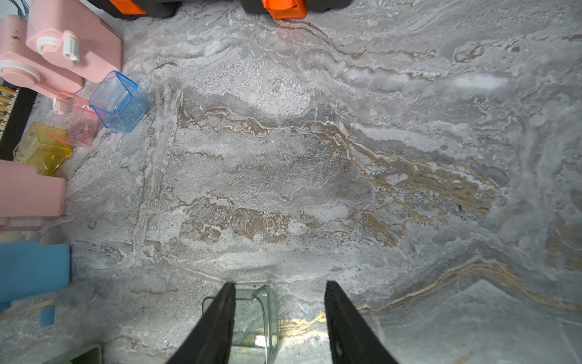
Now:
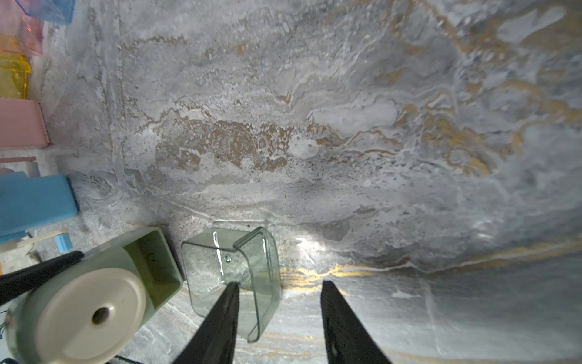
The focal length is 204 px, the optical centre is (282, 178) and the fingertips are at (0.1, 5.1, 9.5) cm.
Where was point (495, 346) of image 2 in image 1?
[421, 360]
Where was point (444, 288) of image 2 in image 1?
[387, 321]
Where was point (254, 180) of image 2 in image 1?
[262, 250]
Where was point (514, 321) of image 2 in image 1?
[426, 339]
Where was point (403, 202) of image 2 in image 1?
[357, 263]
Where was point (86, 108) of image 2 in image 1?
[121, 189]
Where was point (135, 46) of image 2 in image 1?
[183, 155]
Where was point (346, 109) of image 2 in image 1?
[322, 207]
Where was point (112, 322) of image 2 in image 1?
out of view
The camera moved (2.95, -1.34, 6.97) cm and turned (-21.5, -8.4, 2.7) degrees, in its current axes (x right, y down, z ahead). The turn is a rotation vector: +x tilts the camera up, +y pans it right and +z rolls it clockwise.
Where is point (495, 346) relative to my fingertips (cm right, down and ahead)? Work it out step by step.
Same point in image 1: (421, 360)
Lens distortion: small
Without the rotation = (421, 360) rotated by (21.5, 8.4, -2.7) degrees = (438, 258)
Disparity in y = 258 - 346 = -88 px
Pixels from centre = 258 - 178 = 80 px
Depth = (focal length × move down - pixels from centre × move ahead) / disparity = (204 × (-1.34) - 80 × 6.97) / (-88) = (-273.36 - 557.6) / (-88) = -830.96 / (-88) = 9.4 cm
Right of the camera ≈ 9.9 cm
Down from the camera ≈ 7.3 cm
From the fingertips = (right, down, depth) - fingertips = (9.9, 7.3, 9.4) - (0.1, 5.1, 9.5) = (9.8, 2.2, -0.1) cm
Between the fingers? no
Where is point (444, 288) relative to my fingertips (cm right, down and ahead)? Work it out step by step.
Same point in image 1: (387, 321)
Lens distortion: small, but non-square pixels can throw off triangulation
Estimated depth ≈ 9.7 cm
Right of the camera ≈ 7.7 cm
Down from the camera ≈ 4.9 cm
From the fingertips = (right, down, depth) - fingertips = (7.7, 4.9, 9.7) - (0.1, 5.1, 9.5) = (7.6, -0.2, 0.2) cm
Between the fingers? no
